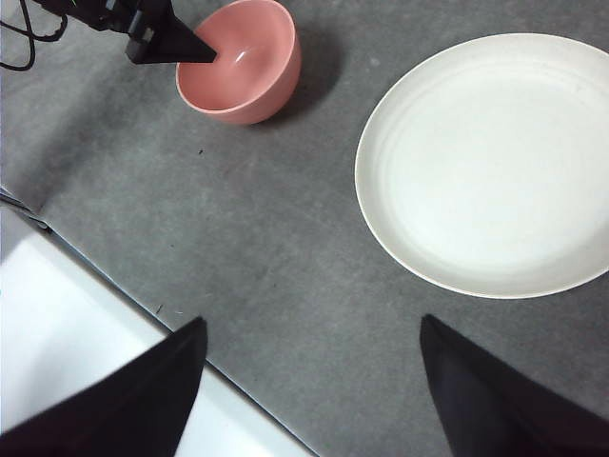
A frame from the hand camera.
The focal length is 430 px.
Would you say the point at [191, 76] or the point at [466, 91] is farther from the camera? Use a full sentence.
Comparing the point at [466, 91] and the point at [191, 76], the more distant object is the point at [191, 76].

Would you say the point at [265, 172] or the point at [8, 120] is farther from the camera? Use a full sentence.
Comparing the point at [8, 120] and the point at [265, 172], the more distant object is the point at [8, 120].

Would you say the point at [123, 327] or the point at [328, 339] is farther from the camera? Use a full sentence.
Comparing the point at [328, 339] and the point at [123, 327], the more distant object is the point at [123, 327].

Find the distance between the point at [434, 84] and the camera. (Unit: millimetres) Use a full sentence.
In camera coordinates, the point at [434, 84] has a depth of 343 mm.

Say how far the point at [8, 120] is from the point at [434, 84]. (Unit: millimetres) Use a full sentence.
Between the point at [8, 120] and the point at [434, 84], the distance is 549 mm.

